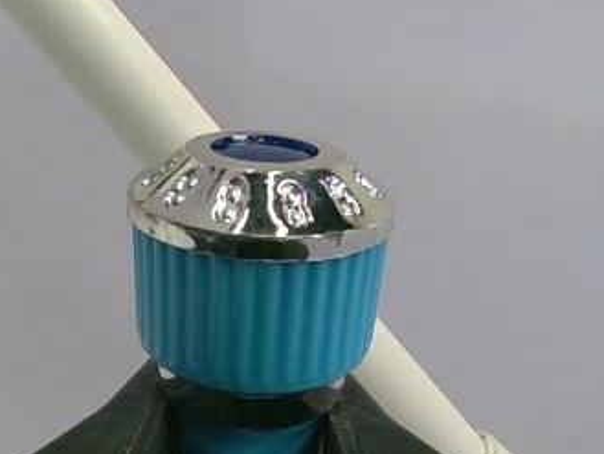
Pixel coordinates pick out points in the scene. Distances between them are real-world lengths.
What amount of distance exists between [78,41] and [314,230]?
0.408ft

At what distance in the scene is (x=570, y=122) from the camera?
488 mm

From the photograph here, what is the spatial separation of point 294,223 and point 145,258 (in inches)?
0.88

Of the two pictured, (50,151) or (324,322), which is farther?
(50,151)

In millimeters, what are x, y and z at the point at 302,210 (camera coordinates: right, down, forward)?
(0, -2, 92)

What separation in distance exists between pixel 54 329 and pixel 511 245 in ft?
1.161

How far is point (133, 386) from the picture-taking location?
121 millimetres

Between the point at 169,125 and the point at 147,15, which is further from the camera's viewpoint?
the point at 147,15

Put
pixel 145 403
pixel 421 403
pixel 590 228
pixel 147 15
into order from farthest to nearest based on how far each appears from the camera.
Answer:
pixel 147 15, pixel 590 228, pixel 421 403, pixel 145 403

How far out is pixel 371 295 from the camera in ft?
0.339

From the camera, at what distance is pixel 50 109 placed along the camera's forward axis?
1.854 feet

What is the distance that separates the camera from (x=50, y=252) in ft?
1.851

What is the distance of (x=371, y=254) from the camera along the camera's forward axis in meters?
0.099

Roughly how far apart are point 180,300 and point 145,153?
0.363ft

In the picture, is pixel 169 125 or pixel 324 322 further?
pixel 169 125

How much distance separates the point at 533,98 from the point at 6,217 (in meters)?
0.408

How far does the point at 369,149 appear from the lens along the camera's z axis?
0.515m

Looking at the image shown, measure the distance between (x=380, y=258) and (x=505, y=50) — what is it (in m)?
0.431

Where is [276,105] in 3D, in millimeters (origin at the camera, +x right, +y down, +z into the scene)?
(-19, -87, 529)

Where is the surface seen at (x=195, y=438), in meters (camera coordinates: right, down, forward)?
(-0.016, 0.032, 0.106)

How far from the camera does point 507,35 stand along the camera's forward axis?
49.7 cm

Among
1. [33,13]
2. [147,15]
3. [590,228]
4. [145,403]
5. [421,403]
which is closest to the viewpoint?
[145,403]

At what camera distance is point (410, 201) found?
50.9 cm
